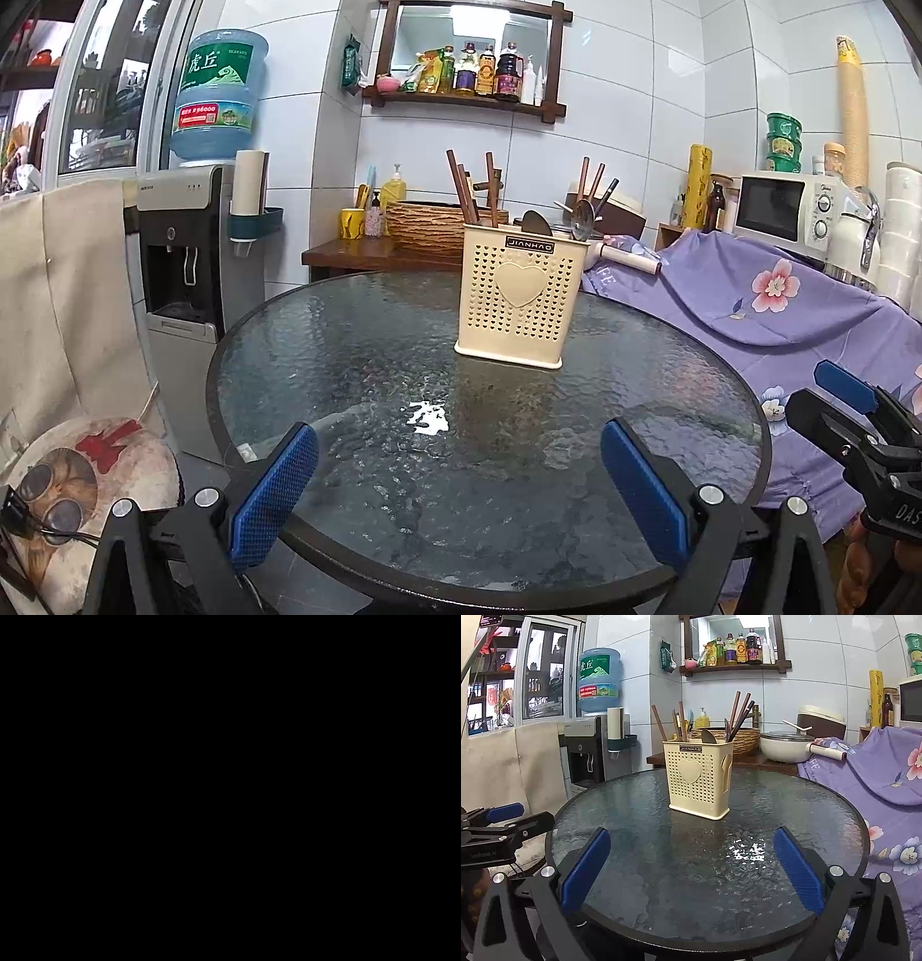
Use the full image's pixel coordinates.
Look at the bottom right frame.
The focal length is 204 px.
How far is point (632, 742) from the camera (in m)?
1.12
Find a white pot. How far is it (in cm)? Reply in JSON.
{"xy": [784, 745], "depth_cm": 83.8}
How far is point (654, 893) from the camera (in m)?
0.22
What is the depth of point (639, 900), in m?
0.21
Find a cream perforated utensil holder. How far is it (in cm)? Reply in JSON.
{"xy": [699, 778], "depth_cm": 40.9}
